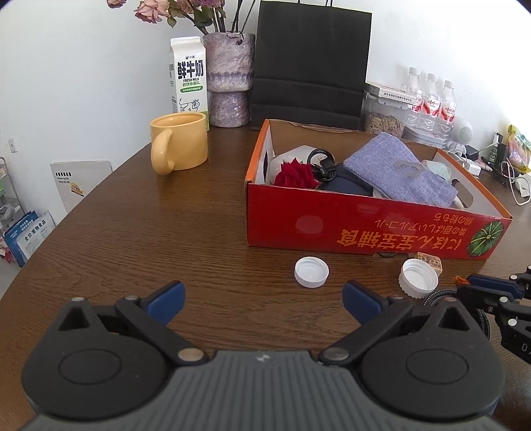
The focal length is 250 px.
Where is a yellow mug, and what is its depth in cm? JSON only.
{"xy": [179, 141], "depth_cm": 34.7}
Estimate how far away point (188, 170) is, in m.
0.380
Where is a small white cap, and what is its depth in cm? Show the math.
Location: (310, 270)
Opposite edges: (294, 272), (329, 272)
Apparent size = 329 - 294 = 35 px
Actual size ≈ 3.1 cm
Distance = focal length · actual size / apparent size = 250 · 3.1 / 35 = 22.1 cm
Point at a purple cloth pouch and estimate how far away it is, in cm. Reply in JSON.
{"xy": [404, 181], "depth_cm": 26.3}
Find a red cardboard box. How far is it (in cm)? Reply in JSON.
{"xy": [316, 220], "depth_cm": 21.6}
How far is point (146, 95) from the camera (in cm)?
63.7
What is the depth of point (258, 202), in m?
0.210
